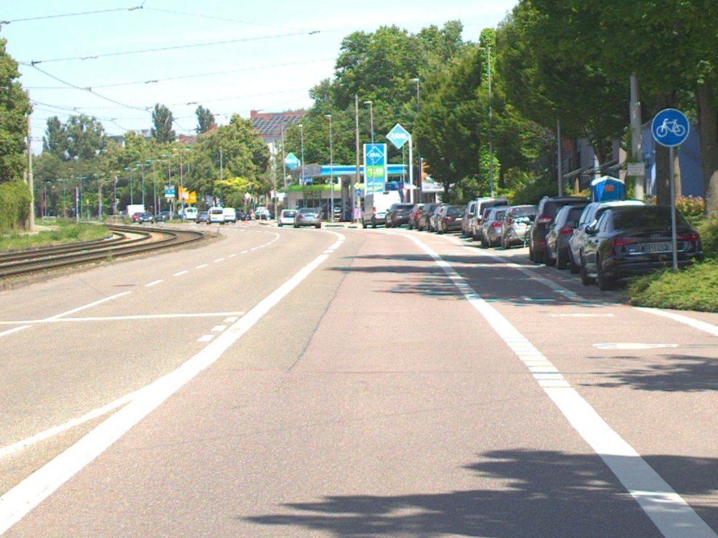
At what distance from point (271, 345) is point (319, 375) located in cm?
407

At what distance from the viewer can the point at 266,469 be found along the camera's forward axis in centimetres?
1300

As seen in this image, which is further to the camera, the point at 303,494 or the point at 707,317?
the point at 707,317

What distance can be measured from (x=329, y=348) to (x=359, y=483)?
11.5m

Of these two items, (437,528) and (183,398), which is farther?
(183,398)

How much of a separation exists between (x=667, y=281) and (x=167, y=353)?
44.3 feet

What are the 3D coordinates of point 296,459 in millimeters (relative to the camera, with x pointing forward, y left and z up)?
(13431, 374, -1131)

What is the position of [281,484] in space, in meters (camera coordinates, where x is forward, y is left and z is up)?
(12.24, 0.42, -1.16)

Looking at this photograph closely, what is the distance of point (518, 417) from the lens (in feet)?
53.5

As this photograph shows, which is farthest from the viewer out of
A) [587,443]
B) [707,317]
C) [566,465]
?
[707,317]

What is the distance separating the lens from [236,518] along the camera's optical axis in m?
10.9

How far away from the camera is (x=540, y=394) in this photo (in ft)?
59.6

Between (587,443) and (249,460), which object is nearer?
(249,460)

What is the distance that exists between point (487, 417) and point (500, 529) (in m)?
5.64

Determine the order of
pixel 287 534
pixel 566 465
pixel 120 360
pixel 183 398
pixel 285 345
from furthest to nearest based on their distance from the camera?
pixel 285 345
pixel 120 360
pixel 183 398
pixel 566 465
pixel 287 534

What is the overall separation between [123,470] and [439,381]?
6.73 meters

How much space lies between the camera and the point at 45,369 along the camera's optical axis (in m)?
21.4

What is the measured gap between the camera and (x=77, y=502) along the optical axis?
11.5 m

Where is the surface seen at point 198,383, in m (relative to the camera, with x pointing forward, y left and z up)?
(19.25, 1.37, -0.97)

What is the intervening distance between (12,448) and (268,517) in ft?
12.2

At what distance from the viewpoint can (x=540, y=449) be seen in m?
14.2

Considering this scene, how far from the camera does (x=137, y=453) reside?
13.7m

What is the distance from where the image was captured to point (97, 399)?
1800cm
